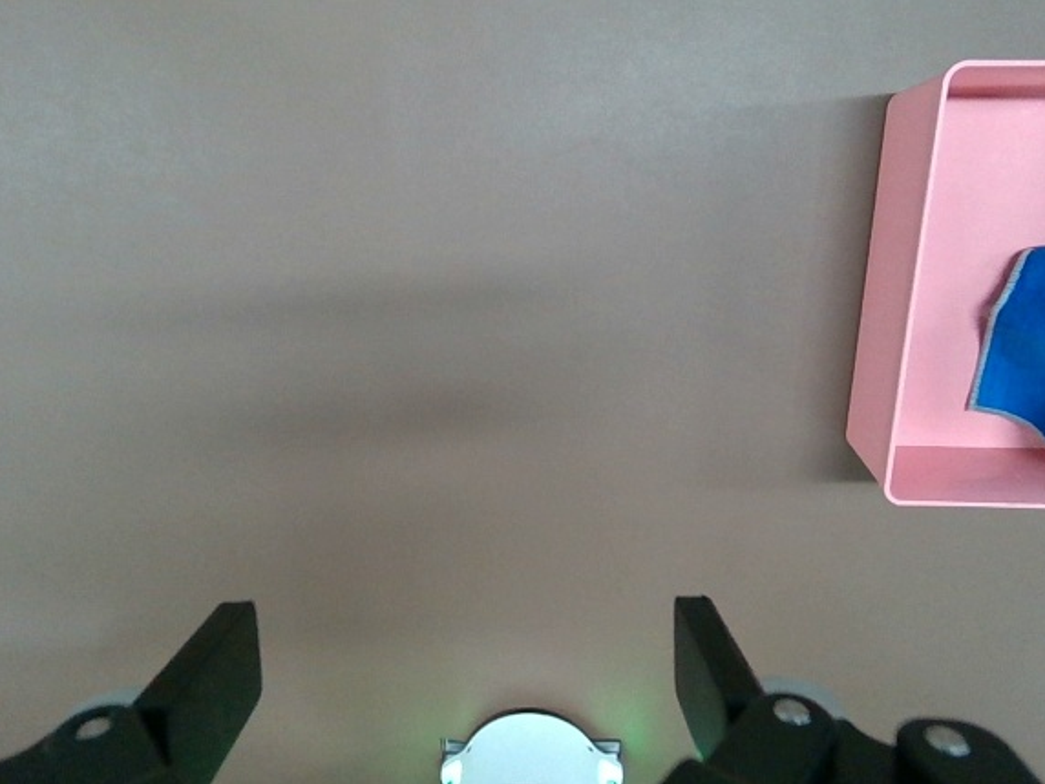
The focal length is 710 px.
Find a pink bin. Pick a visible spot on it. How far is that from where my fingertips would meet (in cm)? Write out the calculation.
Where the fingertips would meet: at (469, 609), depth ≈ 16.4 cm
Pink bin: at (989, 152), depth ≈ 56.8 cm
Ahead = object depth − fingertip depth = 56.8 − 16.4 = 40.4 cm
Right of the fingertips ≈ 39.5 cm
Down from the fingertips ≈ -22.2 cm
Distance = √(ahead² + right² + down²) = √(40.4² + 39.5² + (-22.2)²) = 60.7 cm
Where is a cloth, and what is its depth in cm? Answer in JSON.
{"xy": [1036, 366], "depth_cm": 57.4}
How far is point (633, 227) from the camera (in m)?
0.60
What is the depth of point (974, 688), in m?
0.69
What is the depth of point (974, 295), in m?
0.60
